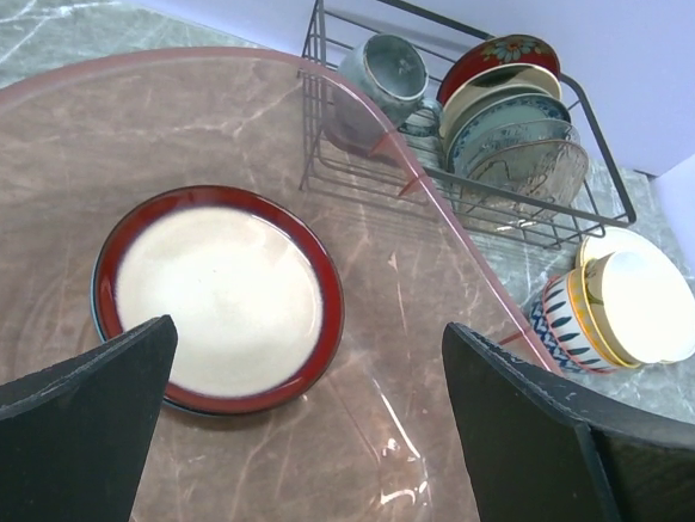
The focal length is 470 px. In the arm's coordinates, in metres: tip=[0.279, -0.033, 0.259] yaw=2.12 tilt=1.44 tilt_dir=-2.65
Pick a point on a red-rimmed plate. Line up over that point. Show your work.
Red-rimmed plate: pixel (211, 256)
Where the gripper would land: (184, 458)
Error right in the picture: about -0.007 m (measured parallel to the ground, though from here the point appears right of the landing spot)
Error up in the picture: about 0.167 m
Picture right, in the arm's axes = (cos(yaw), sin(yaw)) = (cos(2.12), sin(2.12)) = (-0.522, 0.853)
Picture up, in the arm's axes = (-sin(yaw), cos(yaw)) = (-0.853, -0.522)
Move = error right * picture right + error up * picture up = -0.007 * (-0.522, 0.853) + 0.167 * (-0.853, -0.522) = (-0.139, -0.093) m
Target = tip + move = (0.279, -0.033) + (-0.139, -0.093) = (0.140, -0.126) m
Distance to move = sqrt((-0.139)^2 + (-0.093)^2) = 0.167 m
Lined up to begin with (within 0.02 m)? 0.167 >= 0.02, so no
